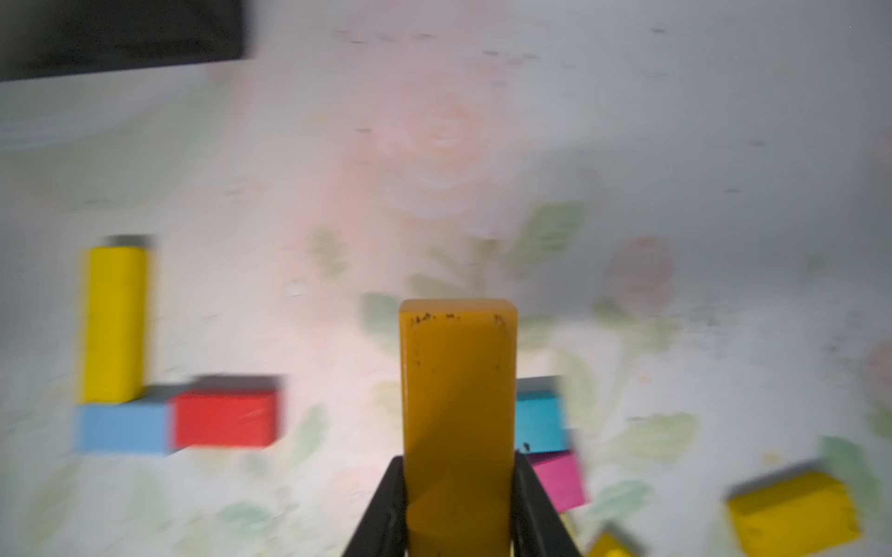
- Robot, is the long orange-yellow block @ [459, 385] under 2 inches from your finger tips?
- Yes.
